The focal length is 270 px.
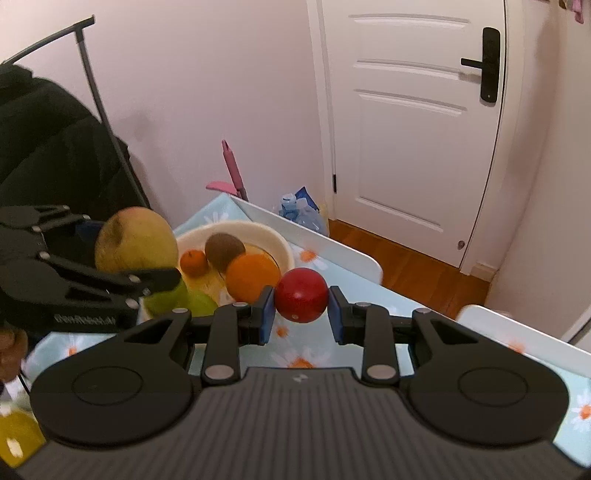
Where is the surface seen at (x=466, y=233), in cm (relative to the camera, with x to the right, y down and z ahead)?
(75.9, 1.7, 108.9)

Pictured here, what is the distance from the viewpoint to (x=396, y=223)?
1347 millimetres

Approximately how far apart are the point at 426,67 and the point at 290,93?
0.57m

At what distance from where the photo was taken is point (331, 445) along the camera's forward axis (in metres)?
0.04

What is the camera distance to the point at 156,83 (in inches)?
25.37

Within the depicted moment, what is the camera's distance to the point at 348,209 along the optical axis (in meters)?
1.53

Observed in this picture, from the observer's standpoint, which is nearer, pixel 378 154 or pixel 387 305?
pixel 387 305

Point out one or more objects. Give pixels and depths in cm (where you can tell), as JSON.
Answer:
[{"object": "orange", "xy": [253, 277], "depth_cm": 28.5}, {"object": "green fruit", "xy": [201, 302]}, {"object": "crumpled plastic bottle", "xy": [295, 210], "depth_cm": 99.7}, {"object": "daisy-print tablecloth", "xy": [295, 354], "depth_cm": 26.2}, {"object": "small tangerine", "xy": [194, 263], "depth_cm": 33.9}, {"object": "brown kiwi", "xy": [223, 251], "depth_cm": 34.1}]

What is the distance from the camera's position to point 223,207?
1.378 ft

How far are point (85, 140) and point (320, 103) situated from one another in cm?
103.9

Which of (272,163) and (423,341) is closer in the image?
(423,341)

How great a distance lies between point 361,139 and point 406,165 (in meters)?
0.24

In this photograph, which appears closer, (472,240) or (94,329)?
(94,329)

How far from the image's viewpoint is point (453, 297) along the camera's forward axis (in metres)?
1.12

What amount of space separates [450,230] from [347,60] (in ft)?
2.93

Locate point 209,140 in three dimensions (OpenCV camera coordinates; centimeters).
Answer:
(-30.9, -30.7, 87.7)

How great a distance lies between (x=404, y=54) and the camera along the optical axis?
838 mm

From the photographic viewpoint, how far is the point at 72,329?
0.09 metres
